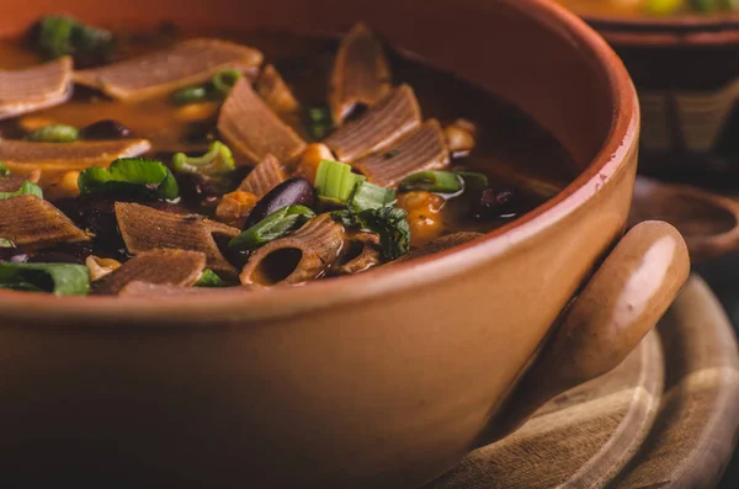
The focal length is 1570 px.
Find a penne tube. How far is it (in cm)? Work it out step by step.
Location: (173, 233)
Endpoints: (116, 217), (235, 270)
Span in the image = √((235 - 116)² + (270 - 217)²) = 130 px
Physical span ≈ 2.8 cm
Distance from the camera = focal length · physical span / span in the image = 1570 · 2.8 / 130 = 33.8 cm
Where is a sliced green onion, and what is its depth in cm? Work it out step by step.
Location: (131, 179)
Endpoints: (78, 179), (176, 181)
Span in the image = √((176 - 78)² + (181 - 179)²) = 98 px
Physical span ≈ 2.2 cm
Distance from the camera = focal length · physical span / span in the image = 1570 · 2.2 / 98 = 35.2 cm
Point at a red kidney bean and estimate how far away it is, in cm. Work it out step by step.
Location: (282, 200)
Endpoints: (244, 224), (312, 185)
Span in the image = √((312 - 244)² + (224 - 185)²) = 78 px
Physical span ≈ 1.7 cm
Distance from the camera = focal length · physical span / span in the image = 1570 · 1.7 / 78 = 34.2 cm
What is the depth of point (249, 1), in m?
0.455
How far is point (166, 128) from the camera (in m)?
0.405
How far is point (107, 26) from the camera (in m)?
0.458
